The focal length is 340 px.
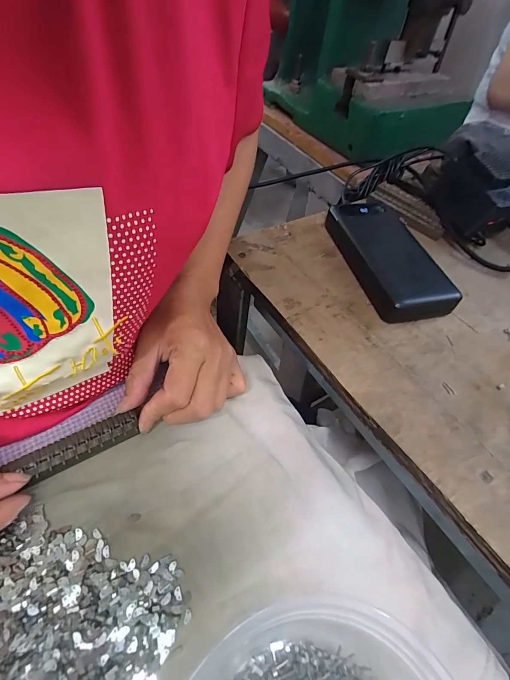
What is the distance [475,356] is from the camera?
0.291 m

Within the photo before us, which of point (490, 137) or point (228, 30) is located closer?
point (228, 30)

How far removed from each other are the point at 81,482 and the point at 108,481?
1.7 cm

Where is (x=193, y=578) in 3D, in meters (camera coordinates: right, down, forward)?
(-0.036, 0.139, 0.198)

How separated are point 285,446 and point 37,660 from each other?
17.6 cm

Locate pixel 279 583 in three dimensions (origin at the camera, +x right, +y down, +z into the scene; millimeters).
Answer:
(15, 144, 199)

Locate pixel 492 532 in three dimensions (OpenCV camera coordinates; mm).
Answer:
(144, 117, 204)

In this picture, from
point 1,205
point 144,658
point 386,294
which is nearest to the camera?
point 1,205

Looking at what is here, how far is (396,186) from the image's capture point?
0.438 m

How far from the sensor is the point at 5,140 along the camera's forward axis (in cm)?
12.5

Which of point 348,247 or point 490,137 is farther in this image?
point 490,137

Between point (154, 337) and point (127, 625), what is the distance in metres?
0.170

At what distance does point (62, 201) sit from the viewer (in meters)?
0.143

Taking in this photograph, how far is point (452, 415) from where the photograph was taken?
0.250m

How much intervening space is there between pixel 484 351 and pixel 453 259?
0.449ft

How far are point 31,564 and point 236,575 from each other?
11.6 centimetres

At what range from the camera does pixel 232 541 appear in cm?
21.2

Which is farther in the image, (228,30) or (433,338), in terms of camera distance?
(433,338)

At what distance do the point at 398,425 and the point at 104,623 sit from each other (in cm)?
21.1

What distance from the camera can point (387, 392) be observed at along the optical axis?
10.16 inches

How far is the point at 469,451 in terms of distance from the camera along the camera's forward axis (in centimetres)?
23.3

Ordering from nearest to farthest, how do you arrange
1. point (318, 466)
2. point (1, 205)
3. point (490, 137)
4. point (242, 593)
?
point (1, 205)
point (242, 593)
point (318, 466)
point (490, 137)

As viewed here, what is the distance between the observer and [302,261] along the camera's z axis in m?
0.347
